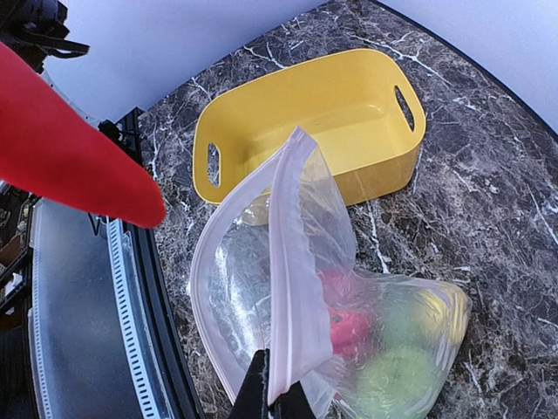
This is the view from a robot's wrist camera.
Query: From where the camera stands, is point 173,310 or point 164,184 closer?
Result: Point 173,310
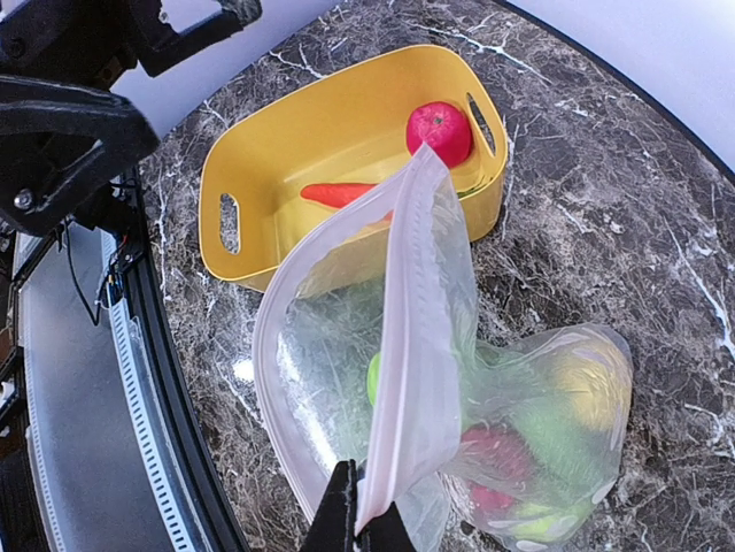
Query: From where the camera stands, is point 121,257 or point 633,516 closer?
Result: Point 633,516
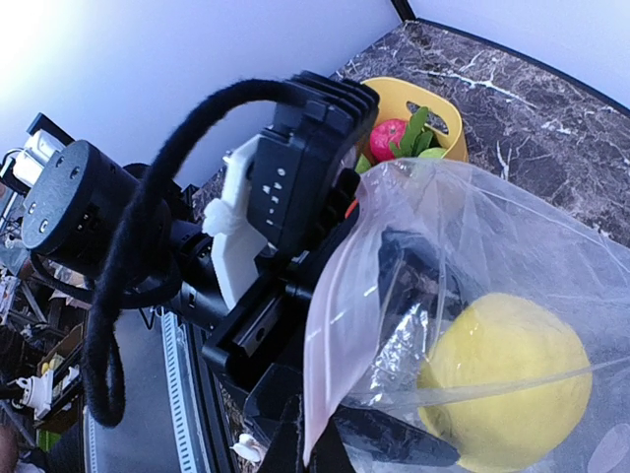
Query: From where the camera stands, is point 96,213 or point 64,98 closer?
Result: Point 96,213
